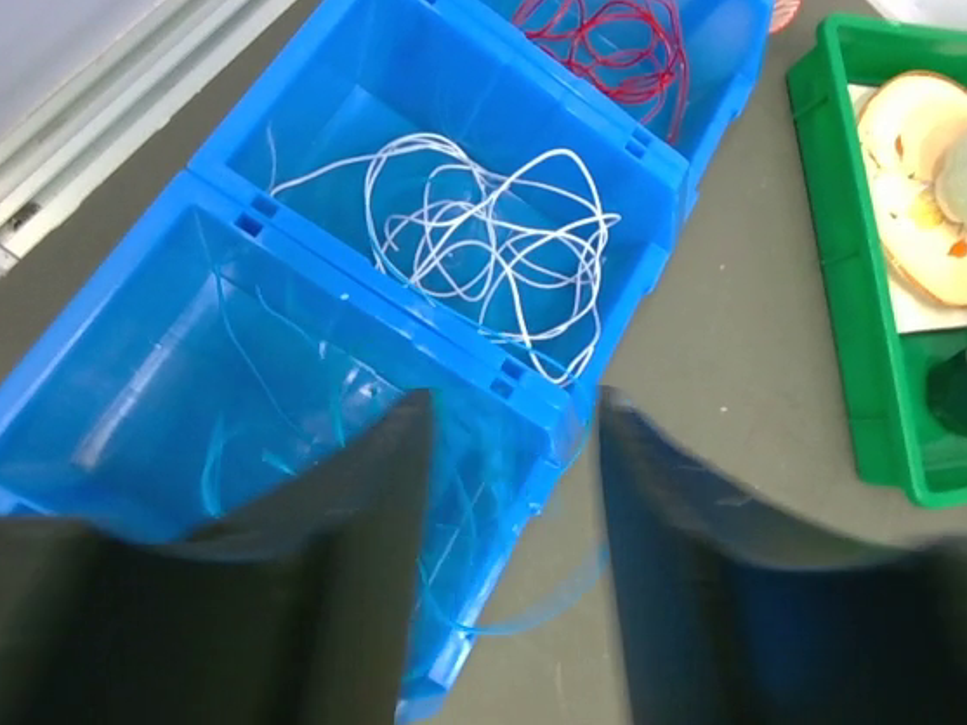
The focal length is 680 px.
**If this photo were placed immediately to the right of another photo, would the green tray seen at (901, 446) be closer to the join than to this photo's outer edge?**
no

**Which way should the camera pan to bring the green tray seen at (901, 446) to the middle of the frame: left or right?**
right

